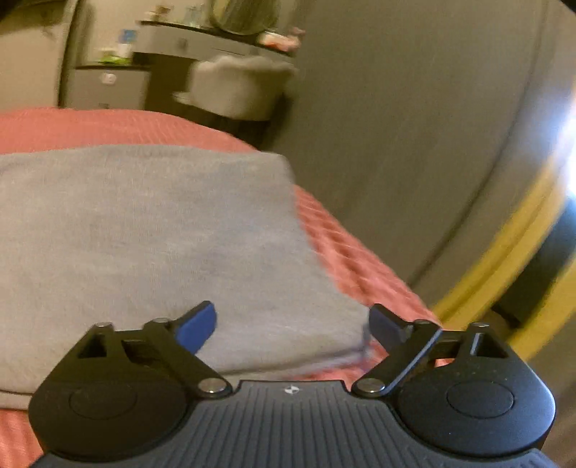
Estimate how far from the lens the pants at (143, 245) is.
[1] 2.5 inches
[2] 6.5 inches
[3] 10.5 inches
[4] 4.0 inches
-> [2] 6.5 inches
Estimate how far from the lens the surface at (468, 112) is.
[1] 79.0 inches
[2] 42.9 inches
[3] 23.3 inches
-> [3] 23.3 inches
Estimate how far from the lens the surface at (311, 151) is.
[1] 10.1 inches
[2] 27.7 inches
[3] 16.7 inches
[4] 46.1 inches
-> [4] 46.1 inches
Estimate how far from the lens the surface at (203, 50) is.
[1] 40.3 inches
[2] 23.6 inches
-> [1] 40.3 inches
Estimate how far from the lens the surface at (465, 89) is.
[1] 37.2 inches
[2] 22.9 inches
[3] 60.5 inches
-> [2] 22.9 inches
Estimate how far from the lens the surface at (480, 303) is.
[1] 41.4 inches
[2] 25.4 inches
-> [2] 25.4 inches
